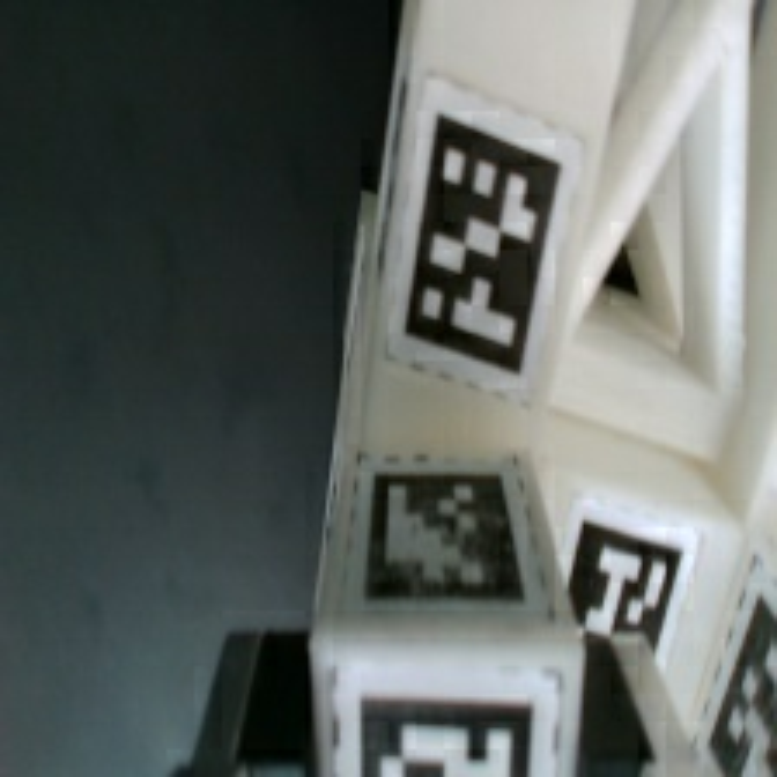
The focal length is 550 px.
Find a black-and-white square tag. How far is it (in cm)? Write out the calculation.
Position in the image: (487, 206)
Endpoints: (407, 222), (553, 253)
Size in pixels = √((553 − 407)² + (253 − 222)²) = 149 px
Actual size ≈ 2.7 cm
Depth = focal length × actual size / size in pixels = 550 × 2.7 / 149 = 10.0 cm
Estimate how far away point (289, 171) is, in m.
0.181
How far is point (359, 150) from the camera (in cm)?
18.0
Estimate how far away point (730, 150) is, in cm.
10.6
